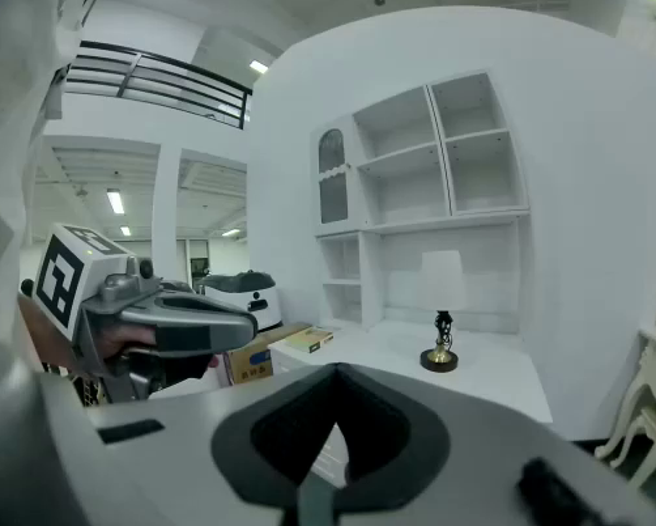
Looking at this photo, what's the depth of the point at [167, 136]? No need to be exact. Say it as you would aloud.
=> one hundred fifty-eight centimetres
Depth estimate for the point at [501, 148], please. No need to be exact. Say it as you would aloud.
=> sixty-two centimetres
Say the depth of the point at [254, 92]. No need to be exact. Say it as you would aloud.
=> two hundred twenty-one centimetres
